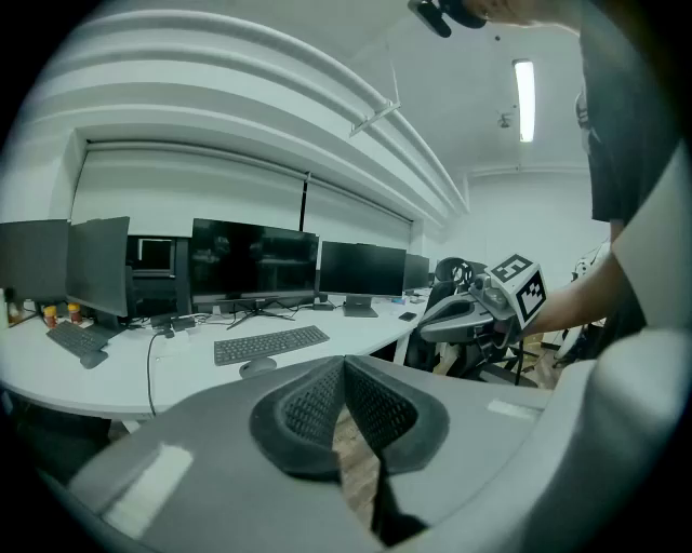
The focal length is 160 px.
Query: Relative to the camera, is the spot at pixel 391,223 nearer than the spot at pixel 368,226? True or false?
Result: false
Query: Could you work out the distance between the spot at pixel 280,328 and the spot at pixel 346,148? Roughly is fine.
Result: about 1.4 m
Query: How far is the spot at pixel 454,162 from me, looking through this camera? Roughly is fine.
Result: about 2.2 m
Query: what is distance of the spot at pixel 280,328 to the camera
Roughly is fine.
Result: about 0.7 m
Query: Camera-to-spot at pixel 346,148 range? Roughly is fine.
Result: about 1.1 m
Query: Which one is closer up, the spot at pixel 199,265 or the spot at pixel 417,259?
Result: the spot at pixel 199,265
